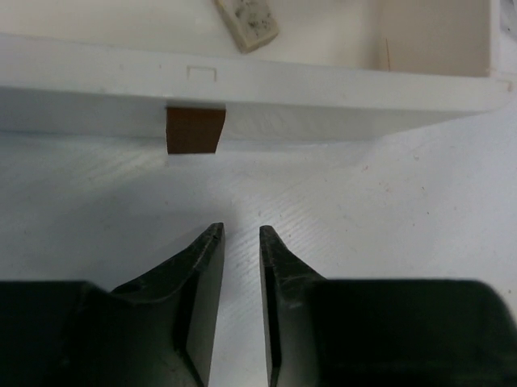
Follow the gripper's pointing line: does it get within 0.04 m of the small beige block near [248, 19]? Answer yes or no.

No

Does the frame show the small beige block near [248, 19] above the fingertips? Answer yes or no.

Yes

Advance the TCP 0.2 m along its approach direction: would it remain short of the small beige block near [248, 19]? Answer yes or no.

No

